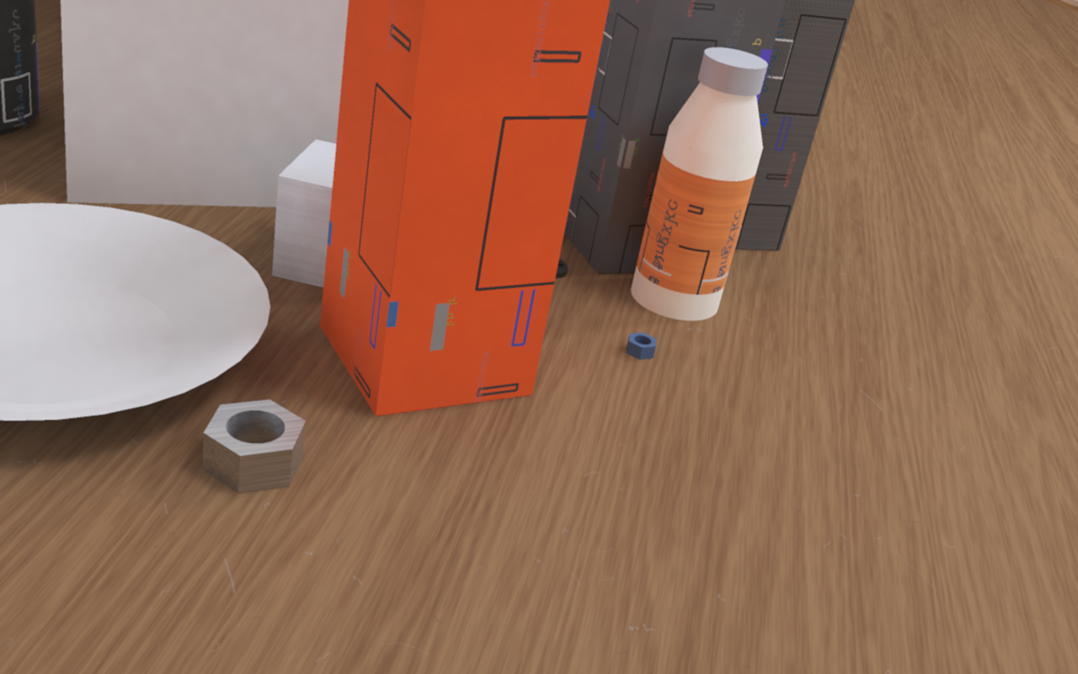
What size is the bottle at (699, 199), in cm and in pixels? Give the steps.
Physical span ≈ 13.3 cm
Edges: (671, 317), (737, 50)
Apparent span = √((737 − 671)² + (317 − 50)²) = 275 px
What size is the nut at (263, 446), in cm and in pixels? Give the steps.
Physical span ≈ 3.5 cm
Edges: (203, 444), (302, 448)
Apparent span = √((302 − 203)² + (448 − 444)²) = 99 px
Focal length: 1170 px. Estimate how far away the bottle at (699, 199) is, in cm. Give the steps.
Distance = focal length × physical span ÷ apparent span = 1170 × 13.3 ÷ 275 = 56.6 cm
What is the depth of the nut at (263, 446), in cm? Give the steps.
Distance = focal length × physical span ÷ apparent span = 1170 × 3.5 ÷ 99 = 41.4 cm
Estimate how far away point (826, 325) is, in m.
0.61
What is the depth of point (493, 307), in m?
0.47
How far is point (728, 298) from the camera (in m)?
0.62
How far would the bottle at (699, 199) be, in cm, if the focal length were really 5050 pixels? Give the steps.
Distance = focal length × physical span ÷ apparent span = 5050 × 13.3 ÷ 275 = 244.2 cm
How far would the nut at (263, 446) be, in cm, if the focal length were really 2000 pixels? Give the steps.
Distance = focal length × physical span ÷ apparent span = 2000 × 3.5 ÷ 99 = 70.7 cm
